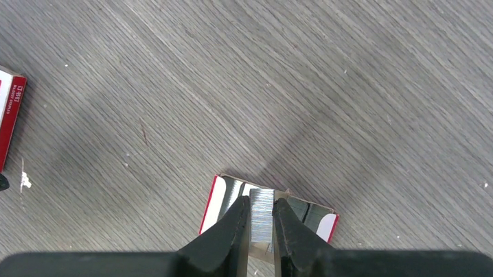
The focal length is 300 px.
From where the picture was taken, the white-and-red box @ (1, 83) is about 0.178 metres away.
The TCP must translate sideways to align with the white-and-red box @ (1, 83), by 0.157 metres left.
